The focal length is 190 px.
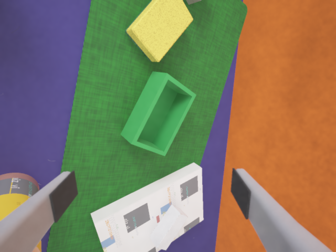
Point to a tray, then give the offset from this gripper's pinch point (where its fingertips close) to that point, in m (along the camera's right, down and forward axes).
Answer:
(161,114), offset (-0.003, -0.059, 0.237)

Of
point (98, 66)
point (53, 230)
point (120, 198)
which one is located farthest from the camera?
point (120, 198)

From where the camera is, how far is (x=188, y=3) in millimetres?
332

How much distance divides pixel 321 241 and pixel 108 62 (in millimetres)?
833

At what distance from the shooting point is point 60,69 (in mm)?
262

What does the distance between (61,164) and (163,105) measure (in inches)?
7.71

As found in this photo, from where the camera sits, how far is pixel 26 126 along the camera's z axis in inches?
10.21

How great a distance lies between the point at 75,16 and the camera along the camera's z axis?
0.25 metres

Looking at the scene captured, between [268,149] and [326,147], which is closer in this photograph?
[326,147]

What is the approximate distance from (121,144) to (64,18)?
20.3 cm

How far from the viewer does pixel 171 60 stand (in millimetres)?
349

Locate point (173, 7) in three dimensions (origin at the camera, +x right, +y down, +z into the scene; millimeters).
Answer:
(8, -180, 291)

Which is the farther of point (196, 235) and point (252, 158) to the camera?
point (252, 158)

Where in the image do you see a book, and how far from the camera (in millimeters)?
(148,209), 386 millimeters

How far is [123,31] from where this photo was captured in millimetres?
290

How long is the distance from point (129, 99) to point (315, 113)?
22.32 inches

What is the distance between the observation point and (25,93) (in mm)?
249

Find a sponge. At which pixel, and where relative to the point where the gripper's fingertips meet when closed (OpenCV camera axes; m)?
(159,27), offset (-0.003, -0.185, 0.158)

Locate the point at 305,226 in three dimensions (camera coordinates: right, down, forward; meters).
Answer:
(0.478, 0.350, 0.665)

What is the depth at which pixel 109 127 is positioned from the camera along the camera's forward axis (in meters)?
0.32
